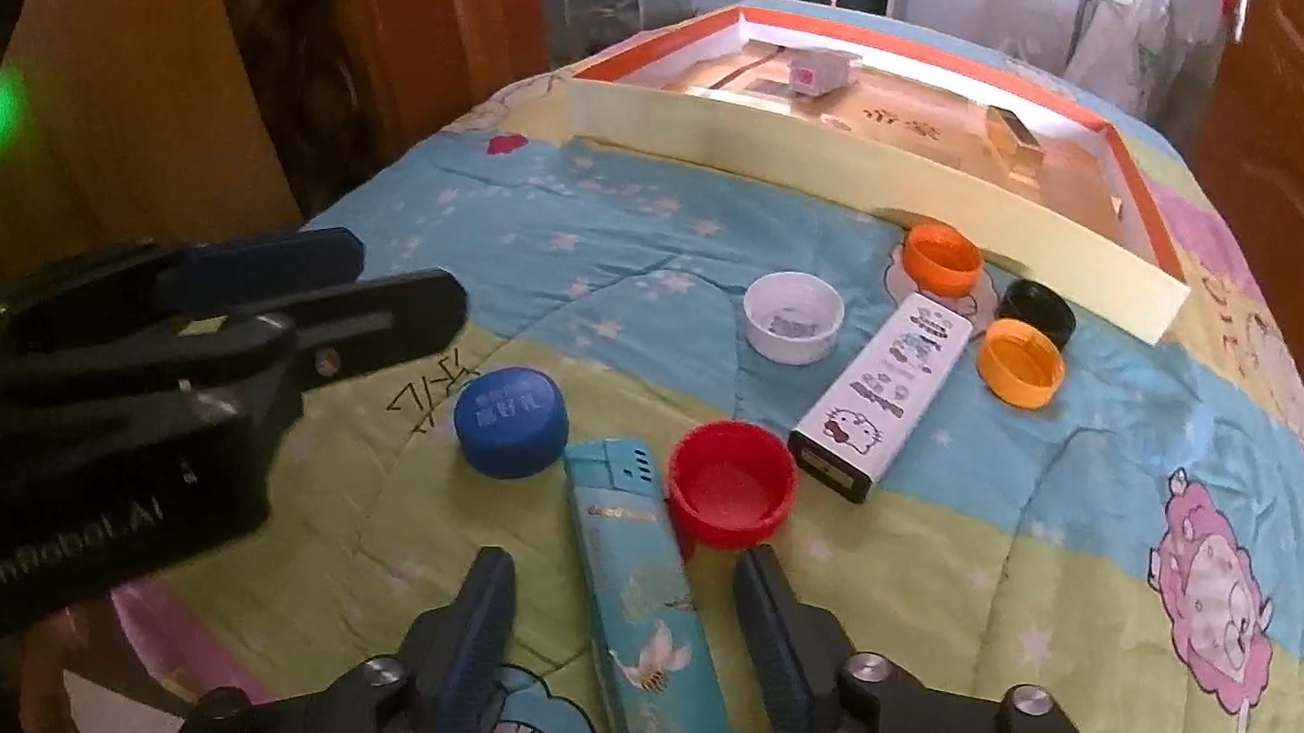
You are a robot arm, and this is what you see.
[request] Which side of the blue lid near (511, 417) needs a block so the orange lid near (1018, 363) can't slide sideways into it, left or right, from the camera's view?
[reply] Right.
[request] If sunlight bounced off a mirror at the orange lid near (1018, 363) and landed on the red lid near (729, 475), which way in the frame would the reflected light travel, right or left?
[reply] Left.
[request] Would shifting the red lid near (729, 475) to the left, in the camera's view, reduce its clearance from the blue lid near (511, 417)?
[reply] Yes.
